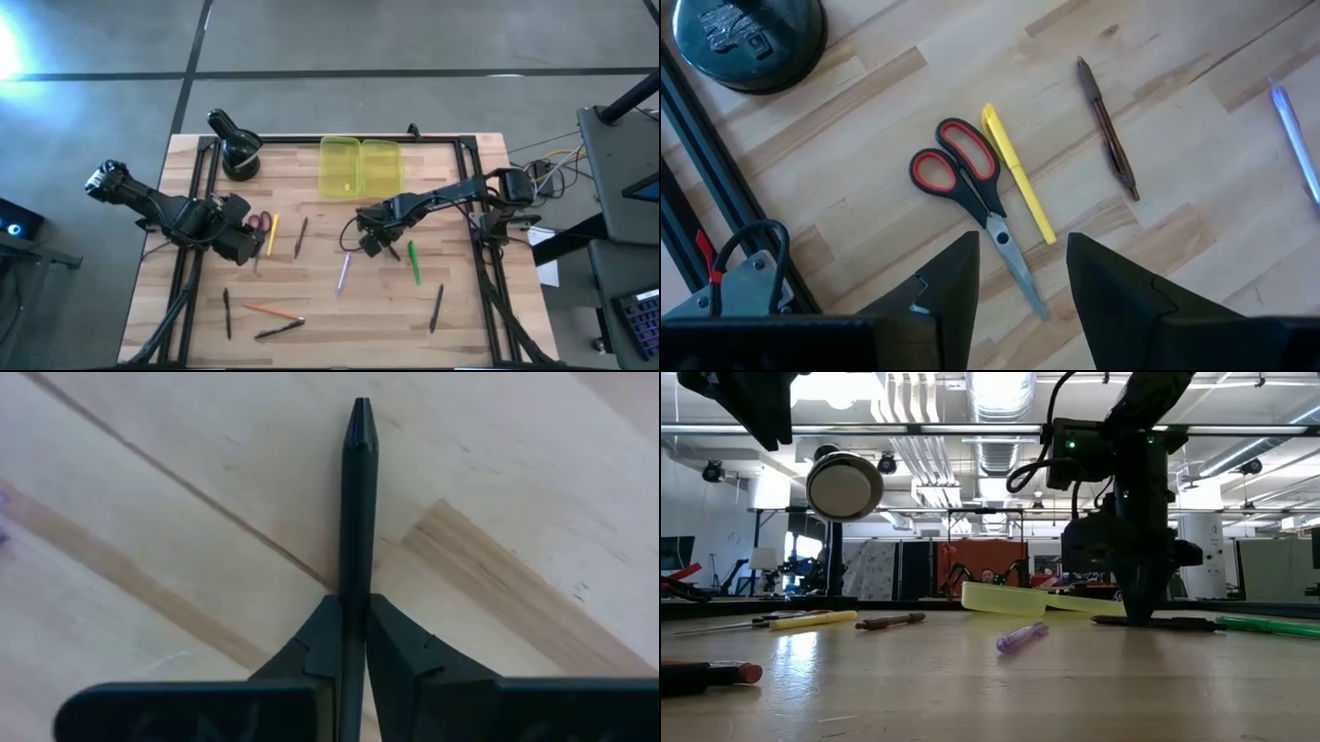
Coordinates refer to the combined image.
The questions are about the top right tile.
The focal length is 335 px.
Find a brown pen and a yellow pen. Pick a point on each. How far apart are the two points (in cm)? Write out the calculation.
Brown pen: at (1108, 130), depth ≈ 30.1 cm
Yellow pen: at (1018, 176), depth ≈ 29.5 cm
Gap in the image plane ≈ 9.1 cm
Depth gap = 30.1 - 29.5 = 0.6 cm
Distance = √(gap in the image plane² + depth gap²) = √(9.1² + 0.6²) = 9.1 cm
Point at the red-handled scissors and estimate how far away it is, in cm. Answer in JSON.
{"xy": [970, 185], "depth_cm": 29.8}
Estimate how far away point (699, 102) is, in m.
0.311
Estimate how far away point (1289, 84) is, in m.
0.306
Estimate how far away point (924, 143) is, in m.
0.308
